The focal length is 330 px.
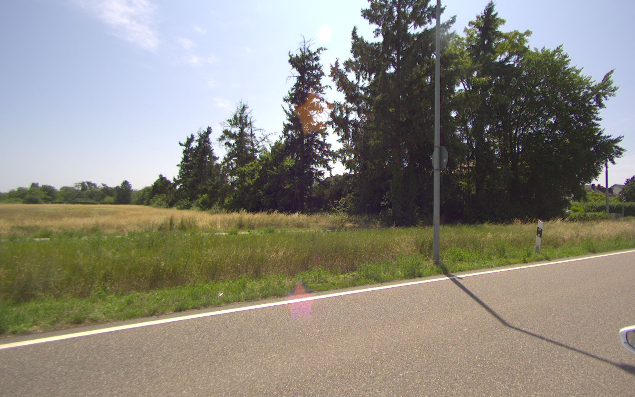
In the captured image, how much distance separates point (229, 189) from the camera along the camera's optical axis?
4979cm

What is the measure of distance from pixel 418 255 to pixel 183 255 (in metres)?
5.52

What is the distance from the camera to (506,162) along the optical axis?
33.8 m

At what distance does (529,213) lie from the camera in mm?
34573

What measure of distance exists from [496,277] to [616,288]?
6.41 feet

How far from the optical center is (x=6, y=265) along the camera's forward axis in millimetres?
5451

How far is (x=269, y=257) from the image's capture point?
6.82 m

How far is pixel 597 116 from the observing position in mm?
29907

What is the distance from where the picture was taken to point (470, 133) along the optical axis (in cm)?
2931

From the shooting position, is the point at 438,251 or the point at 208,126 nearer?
the point at 438,251

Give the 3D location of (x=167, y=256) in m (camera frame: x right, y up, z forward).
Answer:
(-3.08, -1.08, 6.56)

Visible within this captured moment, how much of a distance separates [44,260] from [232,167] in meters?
47.8

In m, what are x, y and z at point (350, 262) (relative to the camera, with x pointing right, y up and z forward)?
(0.73, -1.42, 7.84)

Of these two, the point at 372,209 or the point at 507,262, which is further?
the point at 372,209

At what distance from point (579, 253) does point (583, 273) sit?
3858 mm

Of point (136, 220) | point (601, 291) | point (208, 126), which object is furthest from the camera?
point (208, 126)

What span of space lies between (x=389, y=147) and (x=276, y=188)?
54.1 feet

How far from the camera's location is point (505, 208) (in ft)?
105

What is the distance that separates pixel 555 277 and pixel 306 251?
17.4ft

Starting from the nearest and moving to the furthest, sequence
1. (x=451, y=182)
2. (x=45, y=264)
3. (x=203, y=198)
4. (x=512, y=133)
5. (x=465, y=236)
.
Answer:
(x=45, y=264) → (x=465, y=236) → (x=451, y=182) → (x=512, y=133) → (x=203, y=198)

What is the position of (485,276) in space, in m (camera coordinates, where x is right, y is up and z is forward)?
(3.53, -1.54, 6.93)

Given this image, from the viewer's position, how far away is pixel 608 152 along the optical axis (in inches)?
1108

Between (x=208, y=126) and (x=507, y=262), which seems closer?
(x=507, y=262)
